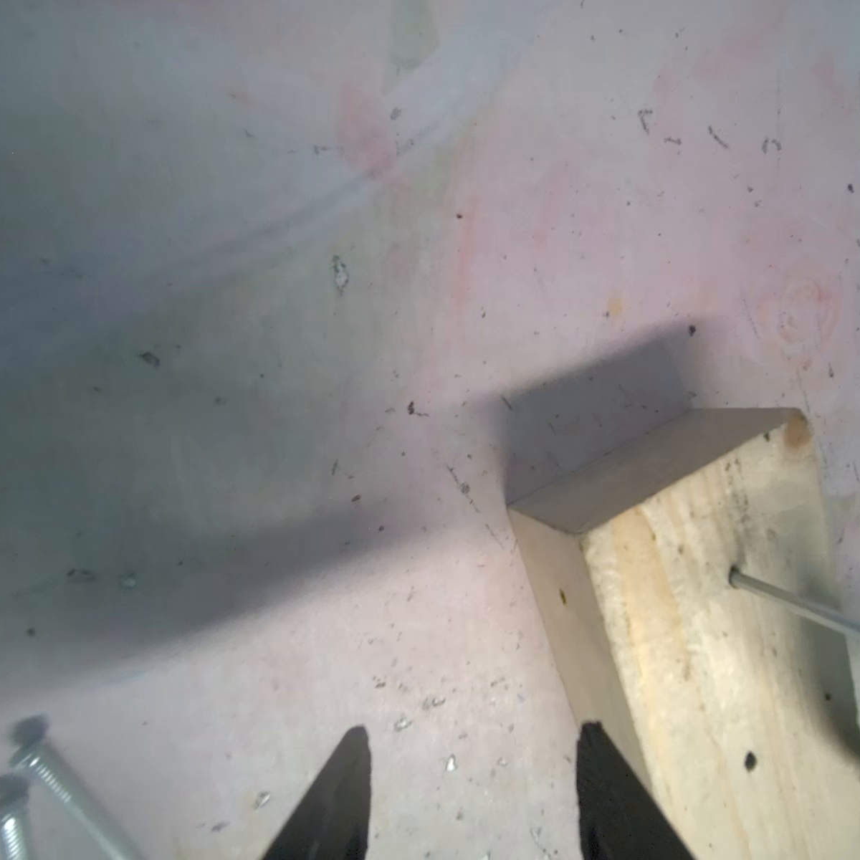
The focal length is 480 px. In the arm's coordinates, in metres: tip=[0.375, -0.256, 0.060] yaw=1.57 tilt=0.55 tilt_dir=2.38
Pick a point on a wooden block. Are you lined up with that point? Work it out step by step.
Wooden block: at (714, 685)
Where the gripper would land: (411, 640)
Error right in the picture ~ 0.070 m
Error up in the picture ~ -0.007 m
Picture right, in the arm's axes = (cos(yaw), sin(yaw)) = (cos(1.57), sin(1.57)) = (0.001, 1.000)
Picture up, in the arm's axes = (-sin(yaw), cos(yaw)) = (-1.000, 0.001)
Move = error right * picture right + error up * picture up = 0.070 * (0.001, 1.000) + (-0.007) * (-1.000, 0.001) = (0.007, 0.070) m
New position = tip + move = (0.375, -0.256) + (0.007, 0.070) = (0.382, -0.186) m
Length of the move = sqrt(0.007**2 + 0.070**2) = 0.070 m
Lined up (within 0.02 m)? 0.070 >= 0.02, so no
